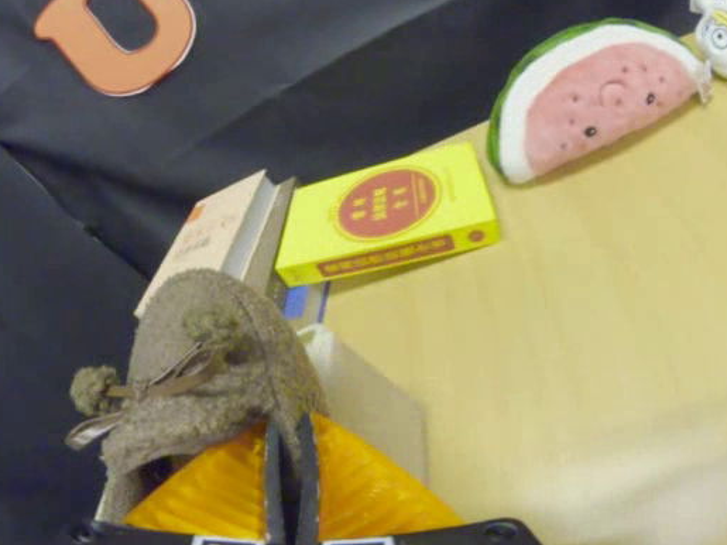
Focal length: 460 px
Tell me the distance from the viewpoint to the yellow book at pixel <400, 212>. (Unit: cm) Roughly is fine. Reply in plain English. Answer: From the lens, the yellow book at pixel <400, 212> is about 52 cm away.
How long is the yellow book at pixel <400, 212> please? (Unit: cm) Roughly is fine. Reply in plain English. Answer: At full length, the yellow book at pixel <400, 212> measures close to 26 cm.
